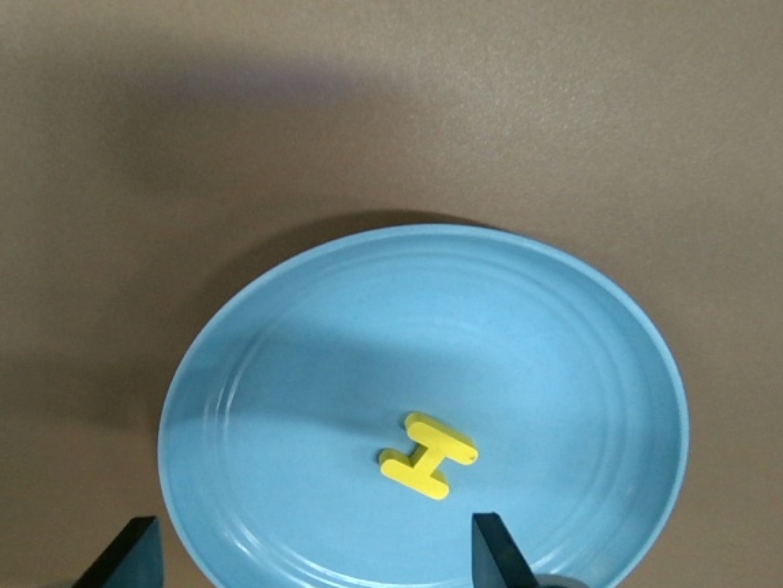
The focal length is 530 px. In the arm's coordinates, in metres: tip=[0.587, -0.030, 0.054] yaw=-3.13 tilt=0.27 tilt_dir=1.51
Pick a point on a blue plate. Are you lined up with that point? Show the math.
Blue plate: at (323, 384)
Where the gripper would land: (326, 429)
Offset right in the picture ≈ -0.001 m
Offset up in the picture ≈ 0.021 m
Picture right, in the arm's axes = (cos(yaw), sin(yaw)) = (cos(-3.13), sin(-3.13)) = (-1.000, -0.012)
Picture up, in the arm's axes = (-sin(yaw), cos(yaw)) = (0.012, -1.000)
Move = offset right × picture right + offset up × picture up = -0.001 × (-1.000, -0.012) + 0.021 × (0.012, -1.000) = (0.001, -0.021) m
Target = tip + move = (0.587, -0.030) + (0.001, -0.021) = (0.588, -0.051) m
Length of the move = √(0.001² + (-0.021)²) = 0.021 m
Lined up (within 0.02 m)? 0.021 ≥ 0.02, so no
